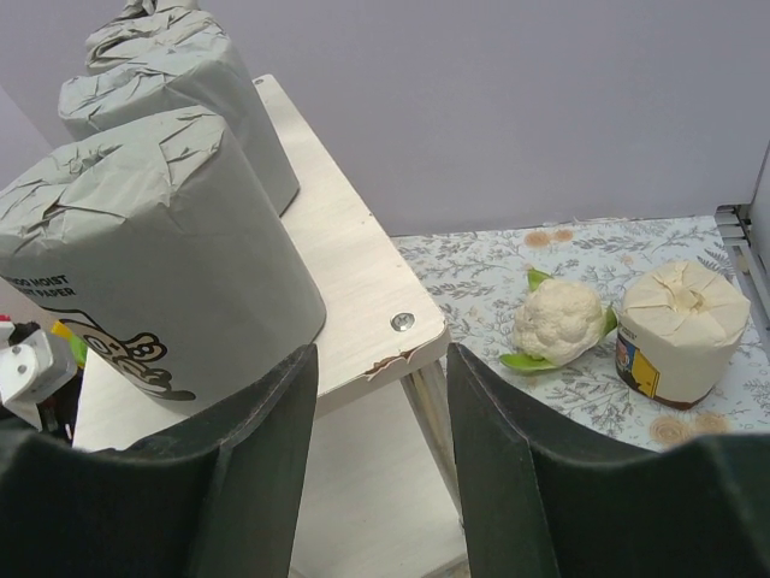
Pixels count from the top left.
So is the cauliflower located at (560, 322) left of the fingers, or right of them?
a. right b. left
a.

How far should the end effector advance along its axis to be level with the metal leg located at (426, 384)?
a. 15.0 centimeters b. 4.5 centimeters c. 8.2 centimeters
b.

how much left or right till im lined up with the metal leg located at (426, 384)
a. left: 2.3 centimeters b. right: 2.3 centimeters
b.

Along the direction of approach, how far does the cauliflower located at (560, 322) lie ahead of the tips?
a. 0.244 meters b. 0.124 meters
a.

